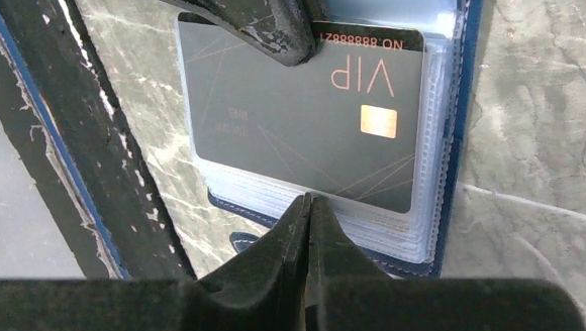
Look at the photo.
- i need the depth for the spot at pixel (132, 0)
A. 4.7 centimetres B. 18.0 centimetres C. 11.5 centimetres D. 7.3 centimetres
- B.
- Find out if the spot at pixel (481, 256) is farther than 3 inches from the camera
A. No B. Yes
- B.
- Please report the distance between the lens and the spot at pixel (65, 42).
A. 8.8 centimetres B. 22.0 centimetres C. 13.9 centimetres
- B.
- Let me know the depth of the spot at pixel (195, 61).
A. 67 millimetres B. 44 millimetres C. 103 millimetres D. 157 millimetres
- D.
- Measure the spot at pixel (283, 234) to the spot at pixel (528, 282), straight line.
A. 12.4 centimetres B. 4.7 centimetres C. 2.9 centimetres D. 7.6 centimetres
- D.
